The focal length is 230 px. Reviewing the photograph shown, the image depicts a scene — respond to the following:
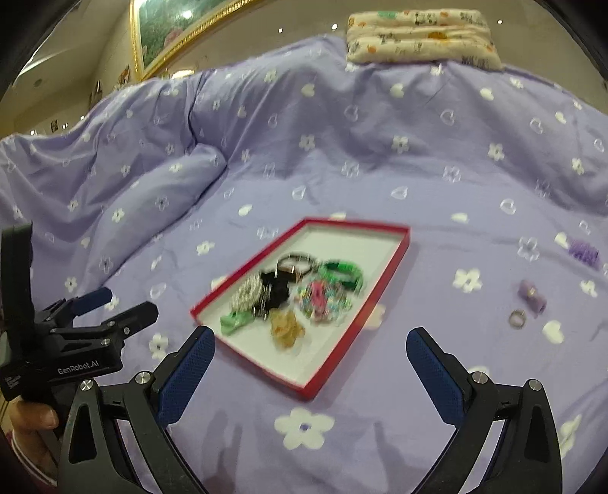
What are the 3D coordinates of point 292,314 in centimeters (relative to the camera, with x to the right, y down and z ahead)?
(-1.8, 5.9, 25.3)

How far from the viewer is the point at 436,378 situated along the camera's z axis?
0.076 meters

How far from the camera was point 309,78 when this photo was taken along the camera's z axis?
1.572 feet

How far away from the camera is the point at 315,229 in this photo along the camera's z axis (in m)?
0.454

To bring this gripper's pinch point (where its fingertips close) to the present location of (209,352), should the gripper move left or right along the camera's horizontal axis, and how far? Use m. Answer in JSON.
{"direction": "left", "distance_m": 0.050}

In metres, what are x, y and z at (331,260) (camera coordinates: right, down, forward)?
(0.035, 0.000, 0.364)

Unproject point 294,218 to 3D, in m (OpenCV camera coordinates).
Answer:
(-0.030, -0.090, 0.492)

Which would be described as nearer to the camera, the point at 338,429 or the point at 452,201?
the point at 338,429

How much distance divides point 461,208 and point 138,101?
110.4 centimetres

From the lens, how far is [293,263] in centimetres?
38.1

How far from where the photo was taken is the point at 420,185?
44.3cm

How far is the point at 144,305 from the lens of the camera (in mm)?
152

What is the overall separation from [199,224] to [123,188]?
1.211 ft

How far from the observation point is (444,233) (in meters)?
0.337

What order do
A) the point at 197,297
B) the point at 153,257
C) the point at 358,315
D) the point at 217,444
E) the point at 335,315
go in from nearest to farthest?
1. the point at 217,444
2. the point at 358,315
3. the point at 335,315
4. the point at 197,297
5. the point at 153,257

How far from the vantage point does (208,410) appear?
16.6cm

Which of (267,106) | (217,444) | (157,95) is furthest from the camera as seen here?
(157,95)

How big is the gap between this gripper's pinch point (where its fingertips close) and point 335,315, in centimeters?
14.3

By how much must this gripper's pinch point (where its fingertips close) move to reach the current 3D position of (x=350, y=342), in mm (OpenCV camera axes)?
(41, 46, 95)

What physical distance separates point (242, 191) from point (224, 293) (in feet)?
1.311

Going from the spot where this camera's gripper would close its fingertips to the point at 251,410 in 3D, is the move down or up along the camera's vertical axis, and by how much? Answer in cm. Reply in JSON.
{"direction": "down", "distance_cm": 8.9}

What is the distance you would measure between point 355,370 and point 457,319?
12.9 centimetres

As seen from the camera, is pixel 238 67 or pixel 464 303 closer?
pixel 464 303

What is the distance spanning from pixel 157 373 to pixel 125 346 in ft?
1.094

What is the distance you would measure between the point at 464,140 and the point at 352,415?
1.904 feet

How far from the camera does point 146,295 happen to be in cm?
36.0

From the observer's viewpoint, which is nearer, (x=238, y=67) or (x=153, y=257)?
(x=153, y=257)
